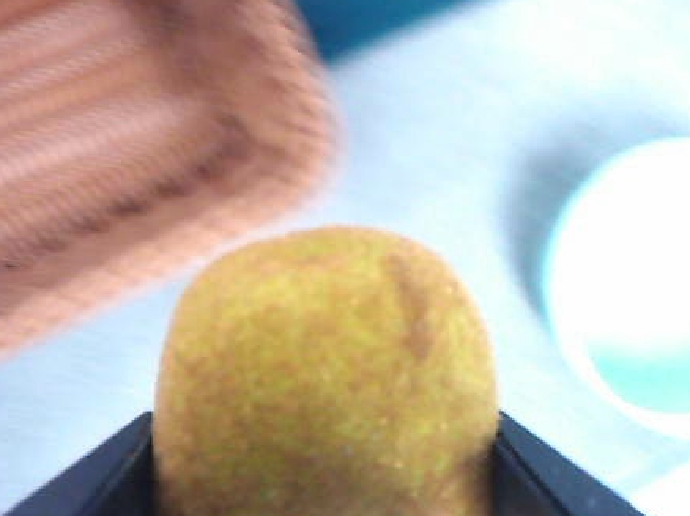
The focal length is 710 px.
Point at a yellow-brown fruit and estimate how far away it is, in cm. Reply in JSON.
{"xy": [326, 423], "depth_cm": 9.5}
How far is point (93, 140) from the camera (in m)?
0.32
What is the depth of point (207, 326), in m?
0.10
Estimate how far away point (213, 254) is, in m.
0.27
